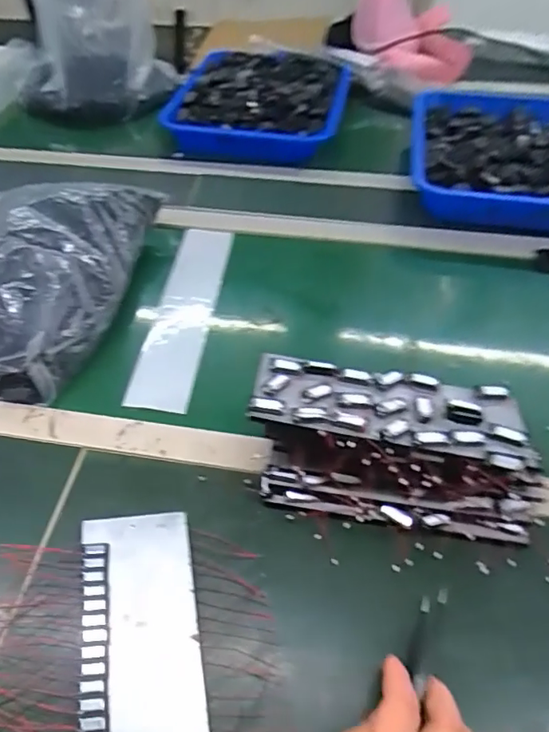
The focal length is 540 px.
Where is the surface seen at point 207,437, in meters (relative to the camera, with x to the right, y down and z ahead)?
(-0.064, 0.071, 0.478)

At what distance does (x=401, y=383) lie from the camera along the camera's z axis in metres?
0.450

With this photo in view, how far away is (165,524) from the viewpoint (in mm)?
391

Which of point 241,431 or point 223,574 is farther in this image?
point 241,431

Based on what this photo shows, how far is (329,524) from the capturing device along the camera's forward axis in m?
0.415

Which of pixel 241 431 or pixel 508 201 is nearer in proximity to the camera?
pixel 241 431

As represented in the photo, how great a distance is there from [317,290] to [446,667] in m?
0.477

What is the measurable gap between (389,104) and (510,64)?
31.3cm

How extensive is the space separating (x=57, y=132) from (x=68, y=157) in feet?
0.508

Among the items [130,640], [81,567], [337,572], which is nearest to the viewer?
[130,640]

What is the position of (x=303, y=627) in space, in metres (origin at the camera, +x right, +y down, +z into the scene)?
(0.019, 0.187, 0.354)

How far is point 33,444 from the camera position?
0.453 m

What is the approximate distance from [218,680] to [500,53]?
1283 mm

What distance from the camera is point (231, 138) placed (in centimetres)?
86.4

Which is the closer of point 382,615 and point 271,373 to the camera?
point 382,615

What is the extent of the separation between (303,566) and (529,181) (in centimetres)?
63.3

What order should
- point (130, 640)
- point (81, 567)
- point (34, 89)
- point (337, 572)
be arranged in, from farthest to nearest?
1. point (34, 89)
2. point (337, 572)
3. point (81, 567)
4. point (130, 640)

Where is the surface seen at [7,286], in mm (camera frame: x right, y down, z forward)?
(-261, -70, 510)

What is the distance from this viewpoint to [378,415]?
0.413 m

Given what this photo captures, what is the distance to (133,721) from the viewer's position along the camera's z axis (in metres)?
0.282

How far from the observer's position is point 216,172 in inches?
33.22

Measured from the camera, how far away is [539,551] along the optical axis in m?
0.421

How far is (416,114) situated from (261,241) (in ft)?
1.313
